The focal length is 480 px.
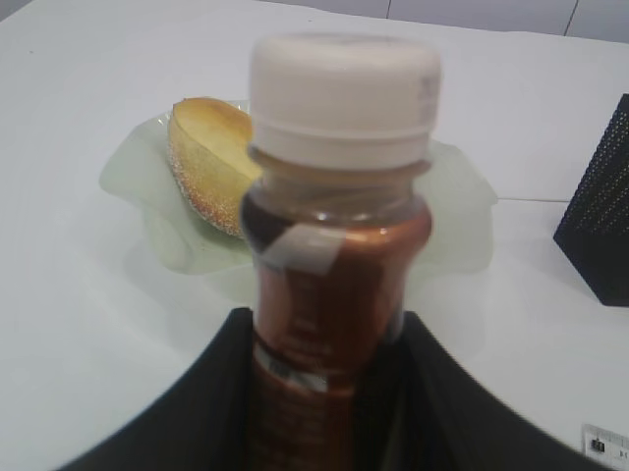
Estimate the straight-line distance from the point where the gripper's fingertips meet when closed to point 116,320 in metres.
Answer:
0.160

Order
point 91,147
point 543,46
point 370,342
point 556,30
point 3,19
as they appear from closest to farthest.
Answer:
point 370,342
point 91,147
point 3,19
point 543,46
point 556,30

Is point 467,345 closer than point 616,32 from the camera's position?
Yes

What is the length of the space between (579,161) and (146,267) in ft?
1.341

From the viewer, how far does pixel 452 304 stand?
284 mm

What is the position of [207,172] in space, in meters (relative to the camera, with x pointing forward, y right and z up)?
(0.266, -0.059, 0.027)

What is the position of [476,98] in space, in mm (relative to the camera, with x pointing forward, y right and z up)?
(582, 194, 146)

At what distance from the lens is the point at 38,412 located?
0.199 metres

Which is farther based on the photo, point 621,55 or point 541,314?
point 621,55

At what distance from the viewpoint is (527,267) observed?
0.322 m

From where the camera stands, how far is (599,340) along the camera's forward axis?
0.275 metres

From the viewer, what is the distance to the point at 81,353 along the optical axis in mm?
224

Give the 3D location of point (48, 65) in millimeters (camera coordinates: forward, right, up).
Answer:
(500, -272, 159)

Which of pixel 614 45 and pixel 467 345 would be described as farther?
pixel 614 45

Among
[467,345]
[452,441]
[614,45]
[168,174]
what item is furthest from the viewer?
[614,45]

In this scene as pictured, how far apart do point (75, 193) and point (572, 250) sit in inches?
13.27

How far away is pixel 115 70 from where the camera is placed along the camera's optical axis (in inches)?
20.13

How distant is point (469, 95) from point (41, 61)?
477 millimetres

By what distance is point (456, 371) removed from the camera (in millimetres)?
90

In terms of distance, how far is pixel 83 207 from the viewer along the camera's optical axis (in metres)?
0.315

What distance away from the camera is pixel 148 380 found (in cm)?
21.7

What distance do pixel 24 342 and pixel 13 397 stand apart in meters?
0.030

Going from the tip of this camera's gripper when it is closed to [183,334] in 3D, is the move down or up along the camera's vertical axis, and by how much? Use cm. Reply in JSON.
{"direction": "down", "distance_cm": 2.5}

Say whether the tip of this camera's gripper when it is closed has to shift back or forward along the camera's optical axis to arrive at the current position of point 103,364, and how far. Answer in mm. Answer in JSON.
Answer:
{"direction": "forward", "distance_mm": 101}

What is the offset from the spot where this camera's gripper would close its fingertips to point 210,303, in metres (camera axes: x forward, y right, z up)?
(0.139, -0.058, -0.013)

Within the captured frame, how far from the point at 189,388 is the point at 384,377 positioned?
3.6 centimetres

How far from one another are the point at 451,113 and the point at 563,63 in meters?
0.351
